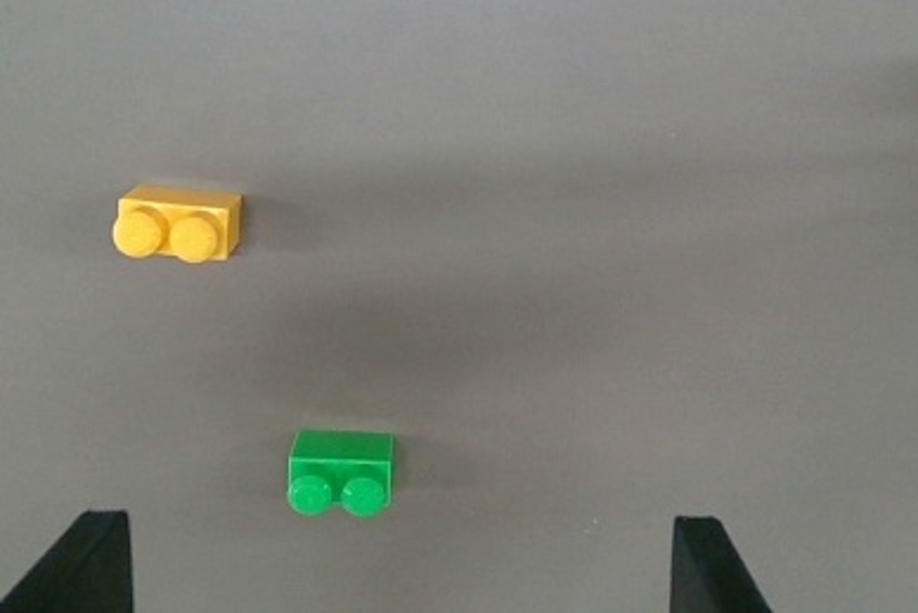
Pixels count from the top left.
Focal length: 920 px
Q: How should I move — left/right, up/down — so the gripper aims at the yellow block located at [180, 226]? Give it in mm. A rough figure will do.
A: 149 left and 11 up
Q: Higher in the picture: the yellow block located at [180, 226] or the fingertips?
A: The yellow block located at [180, 226]
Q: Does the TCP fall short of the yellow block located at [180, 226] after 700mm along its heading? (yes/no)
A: No
